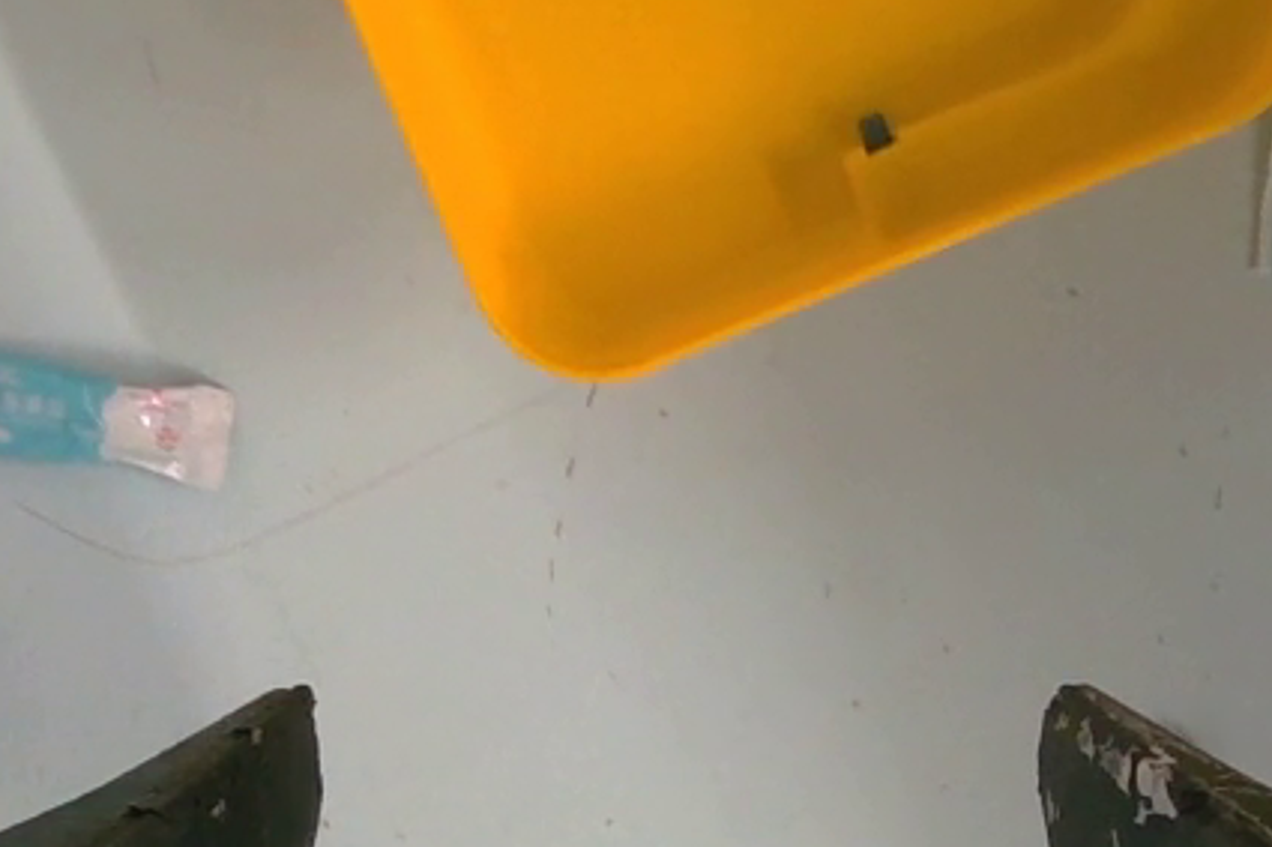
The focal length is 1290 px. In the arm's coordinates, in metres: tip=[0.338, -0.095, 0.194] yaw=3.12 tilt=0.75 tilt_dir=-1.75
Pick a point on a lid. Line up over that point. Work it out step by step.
Lid: pixel (788, 73)
Where the gripper would land: (575, 532)
Gap right in the image ≈ 0.037 m
Gap up in the image ≈ 0.097 m
Image right, in the arm's axes = (cos(yaw), sin(yaw)) = (cos(3.12), sin(3.12)) = (-1.000, 0.022)
Image up, in the arm's axes = (-sin(yaw), cos(yaw)) = (-0.022, -1.000)
Move = gap right × image right + gap up × image up = 0.037 × (-1.000, 0.022) + 0.097 × (-0.022, -1.000) = (-0.039, -0.096) m
Target = tip + move = (0.338, -0.095) + (-0.039, -0.096) = (0.299, -0.191) m
Length of the move = √((-0.039)² + (-0.096)²) = 0.104 m
Lined up before the move (within 0.02 m)? 0.104 ≥ 0.02, so no
